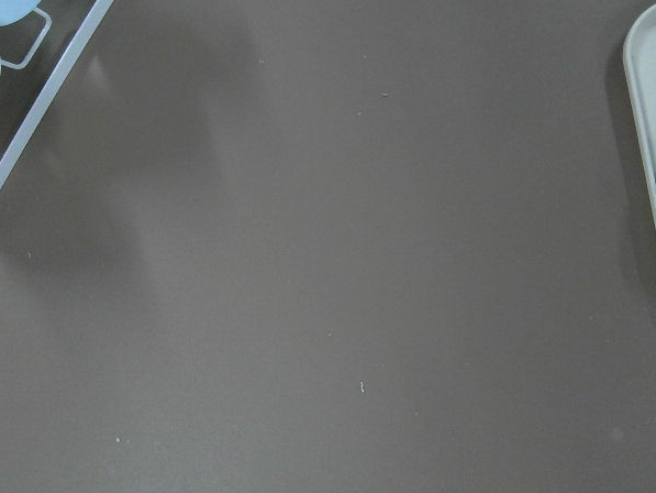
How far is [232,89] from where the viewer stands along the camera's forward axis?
0.365 m

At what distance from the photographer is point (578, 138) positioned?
0.350 m

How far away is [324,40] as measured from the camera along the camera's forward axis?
359mm

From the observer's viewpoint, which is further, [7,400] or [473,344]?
[7,400]

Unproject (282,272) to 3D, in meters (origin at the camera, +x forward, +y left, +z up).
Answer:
(0.367, 0.032, -0.019)

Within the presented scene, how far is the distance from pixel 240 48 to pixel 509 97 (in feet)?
0.626

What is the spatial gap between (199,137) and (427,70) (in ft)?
0.550

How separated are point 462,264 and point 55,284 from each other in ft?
0.978

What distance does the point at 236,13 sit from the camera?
36.3 centimetres

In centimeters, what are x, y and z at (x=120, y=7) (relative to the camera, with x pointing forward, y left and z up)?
(36.8, 15.0, 17.3)

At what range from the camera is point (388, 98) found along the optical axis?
1.173 ft

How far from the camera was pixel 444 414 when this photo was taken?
363 millimetres

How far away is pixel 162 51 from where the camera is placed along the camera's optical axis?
0.367m

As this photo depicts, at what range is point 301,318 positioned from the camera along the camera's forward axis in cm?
36.7

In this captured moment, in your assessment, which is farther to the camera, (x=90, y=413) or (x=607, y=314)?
(x=90, y=413)

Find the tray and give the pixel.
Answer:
(652, 127)

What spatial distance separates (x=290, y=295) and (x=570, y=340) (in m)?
0.198
